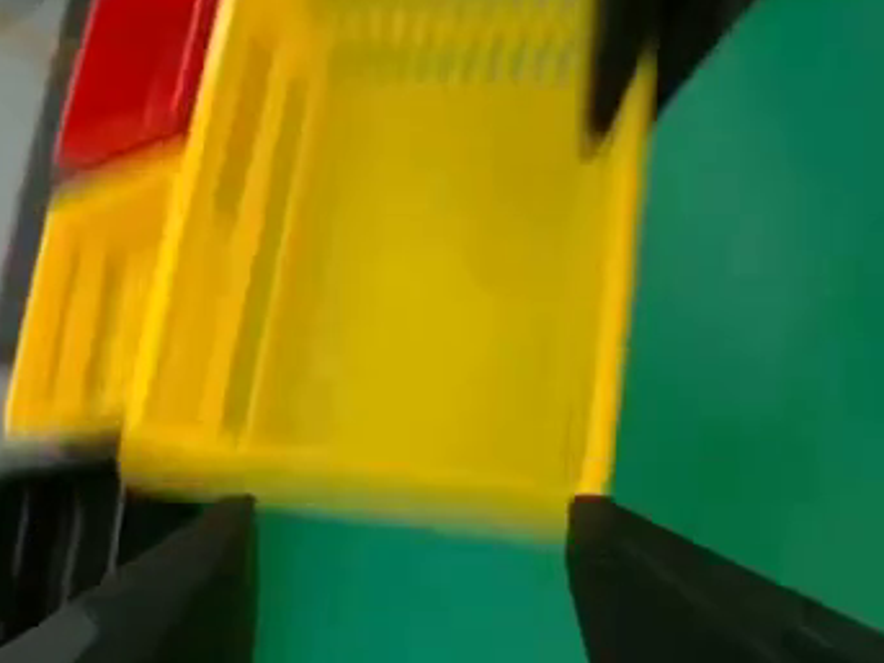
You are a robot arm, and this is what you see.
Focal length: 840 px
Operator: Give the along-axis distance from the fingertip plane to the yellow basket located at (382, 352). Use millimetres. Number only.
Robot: 153
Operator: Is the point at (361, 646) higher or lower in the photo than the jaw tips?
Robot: Lower
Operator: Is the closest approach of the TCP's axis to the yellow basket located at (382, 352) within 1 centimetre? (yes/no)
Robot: No
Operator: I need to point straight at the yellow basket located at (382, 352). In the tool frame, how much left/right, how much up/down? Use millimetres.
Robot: 4 to the right and 20 down
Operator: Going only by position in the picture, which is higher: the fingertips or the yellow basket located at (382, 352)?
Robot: The yellow basket located at (382, 352)
